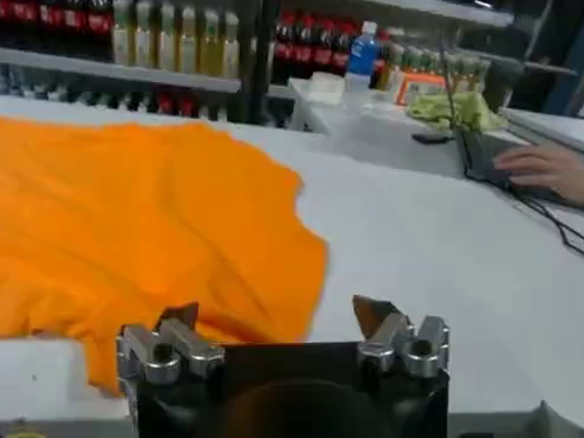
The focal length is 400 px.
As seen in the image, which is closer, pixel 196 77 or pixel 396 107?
pixel 396 107

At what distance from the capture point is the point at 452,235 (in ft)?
1.640

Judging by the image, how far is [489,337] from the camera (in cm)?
33.9

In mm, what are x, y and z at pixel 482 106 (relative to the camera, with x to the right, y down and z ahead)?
(485, -287, 1035)

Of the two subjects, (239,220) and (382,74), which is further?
(382,74)

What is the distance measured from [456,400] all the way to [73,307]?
27.8 cm

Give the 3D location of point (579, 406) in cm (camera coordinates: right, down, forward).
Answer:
(20.8, 13.6, 29.2)

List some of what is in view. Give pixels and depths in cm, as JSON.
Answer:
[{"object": "shirt", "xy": [75, 213], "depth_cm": 38.2}]

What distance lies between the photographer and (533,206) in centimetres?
62.2

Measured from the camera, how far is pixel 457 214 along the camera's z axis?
56.0 cm

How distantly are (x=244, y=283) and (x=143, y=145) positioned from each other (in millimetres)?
329

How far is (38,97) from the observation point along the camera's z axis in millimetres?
1283

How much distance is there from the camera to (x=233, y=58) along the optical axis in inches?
53.69

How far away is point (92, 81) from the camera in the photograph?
147.4 centimetres

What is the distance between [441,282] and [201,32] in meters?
1.241

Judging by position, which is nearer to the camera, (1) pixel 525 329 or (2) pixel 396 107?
(1) pixel 525 329

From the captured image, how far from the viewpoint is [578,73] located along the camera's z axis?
2.408 m

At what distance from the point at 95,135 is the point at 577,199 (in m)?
0.756
